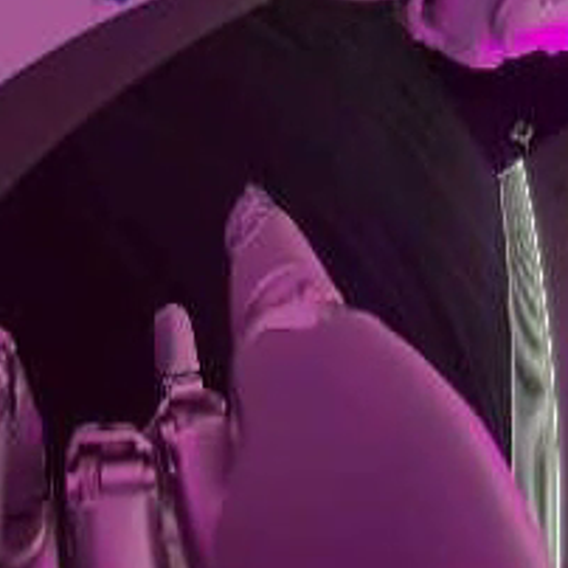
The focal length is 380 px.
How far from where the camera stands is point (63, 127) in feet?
1.137

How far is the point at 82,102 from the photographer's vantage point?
1.178ft

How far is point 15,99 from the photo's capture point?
0.817 ft

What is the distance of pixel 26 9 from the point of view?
0.187 meters
